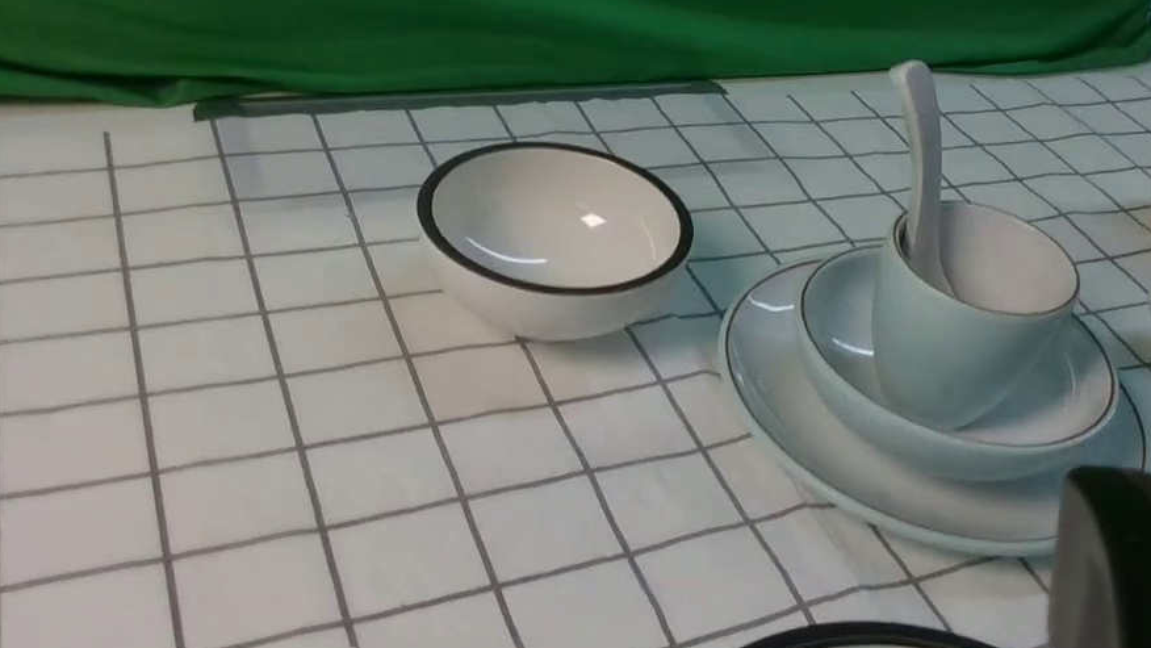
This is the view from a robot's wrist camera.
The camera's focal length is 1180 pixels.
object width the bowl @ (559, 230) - 10.7 centimetres
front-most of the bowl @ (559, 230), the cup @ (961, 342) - The cup
